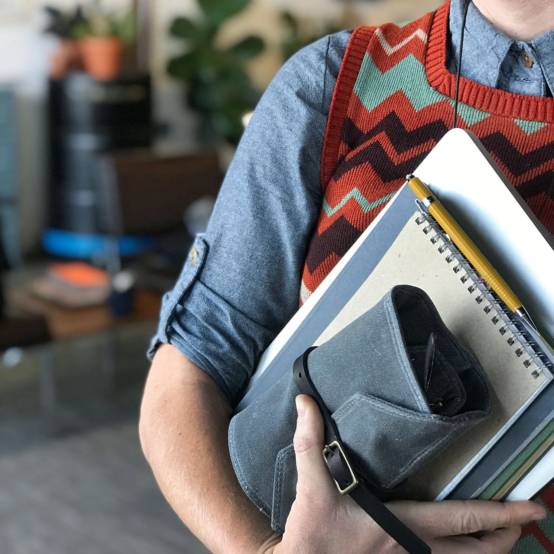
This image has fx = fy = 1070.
* **the rolled-up shirt sleeve observed depth (m):** 0.85
* **the yellow pencil observed depth (m):** 0.74
* **the gray waxed canvas tool roll observed depth (m):** 0.72
* **pixel (518, 304) observed depth (m):** 0.72
* **pixel (238, 441) observed depth (m):** 0.82
* **pixel (481, 320) observed depth (m):** 0.74
